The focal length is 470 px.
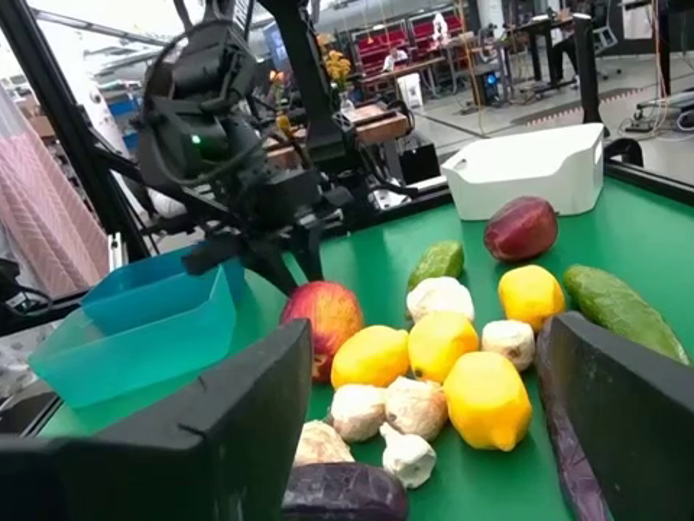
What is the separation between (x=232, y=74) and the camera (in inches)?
17.84

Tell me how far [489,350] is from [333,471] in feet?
0.47

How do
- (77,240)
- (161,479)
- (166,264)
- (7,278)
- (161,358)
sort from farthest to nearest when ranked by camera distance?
(77,240) → (7,278) → (166,264) → (161,358) → (161,479)

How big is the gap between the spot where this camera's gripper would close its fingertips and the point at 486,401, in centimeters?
19.0

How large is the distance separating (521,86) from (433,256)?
4863 millimetres

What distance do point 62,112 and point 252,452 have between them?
31.74 inches

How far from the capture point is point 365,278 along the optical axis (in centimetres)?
60.5

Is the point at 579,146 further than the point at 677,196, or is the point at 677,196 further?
the point at 579,146

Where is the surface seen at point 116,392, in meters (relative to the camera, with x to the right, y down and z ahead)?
(-0.248, 0.143, 0.522)

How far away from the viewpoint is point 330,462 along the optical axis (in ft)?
0.91

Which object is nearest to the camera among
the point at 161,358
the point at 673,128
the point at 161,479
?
the point at 161,479

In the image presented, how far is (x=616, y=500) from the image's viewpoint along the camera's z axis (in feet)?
0.25

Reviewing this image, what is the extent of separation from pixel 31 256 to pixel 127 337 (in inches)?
119.90

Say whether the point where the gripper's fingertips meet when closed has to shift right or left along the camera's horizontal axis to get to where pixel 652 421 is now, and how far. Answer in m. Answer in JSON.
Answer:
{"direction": "right", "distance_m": 0.027}

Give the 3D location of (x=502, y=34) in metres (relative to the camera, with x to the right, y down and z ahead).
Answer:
(1.543, -2.243, 4.486)

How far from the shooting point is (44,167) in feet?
10.77

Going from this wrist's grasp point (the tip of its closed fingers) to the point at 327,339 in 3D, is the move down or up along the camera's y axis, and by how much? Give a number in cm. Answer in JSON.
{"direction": "down", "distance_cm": 4.7}

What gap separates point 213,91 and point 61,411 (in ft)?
1.25

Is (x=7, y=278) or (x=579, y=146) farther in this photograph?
(x=7, y=278)

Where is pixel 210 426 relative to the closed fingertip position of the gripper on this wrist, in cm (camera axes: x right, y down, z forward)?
(-3.6, 0.3, -4.7)

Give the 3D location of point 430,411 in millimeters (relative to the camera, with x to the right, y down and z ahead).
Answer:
(55, 99, 303)

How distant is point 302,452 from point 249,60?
368mm

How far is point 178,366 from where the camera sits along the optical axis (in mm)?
520

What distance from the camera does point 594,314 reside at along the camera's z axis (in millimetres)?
335

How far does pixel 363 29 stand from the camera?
14.665ft

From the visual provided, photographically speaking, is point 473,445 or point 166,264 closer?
point 473,445

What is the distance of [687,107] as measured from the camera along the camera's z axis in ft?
12.20
